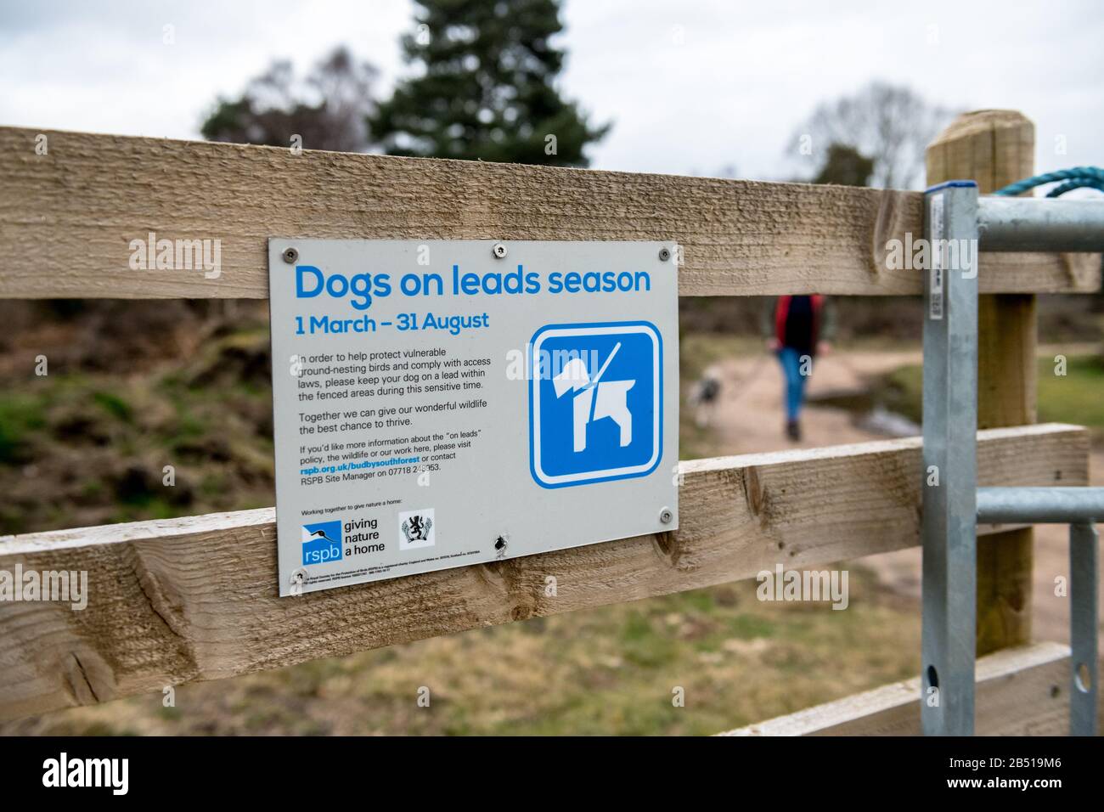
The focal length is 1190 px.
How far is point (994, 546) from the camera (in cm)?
151.4
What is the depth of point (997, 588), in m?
1.520
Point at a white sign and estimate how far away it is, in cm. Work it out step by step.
Position in the image: (467, 401)
Edge pixels: (275, 437), (676, 361)
Span in the image = sqrt((676 - 275)^2 + (437 - 361)^2) = 408 px
True span: about 38.2 cm
Depth = focal length * true span / span in the image = 1190 * 38.2 / 408 = 111.4 cm
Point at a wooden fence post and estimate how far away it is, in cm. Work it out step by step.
Position in the image: (998, 353)
Edge pixels: (989, 110), (1011, 641)
Span in the image = sqrt((1011 - 989)^2 + (641 - 110)^2) = 531 px
True span: about 66.7 cm
Depth = focal length * true span / span in the image = 1190 * 66.7 / 531 = 149.5 cm
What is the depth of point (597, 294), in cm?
117.3
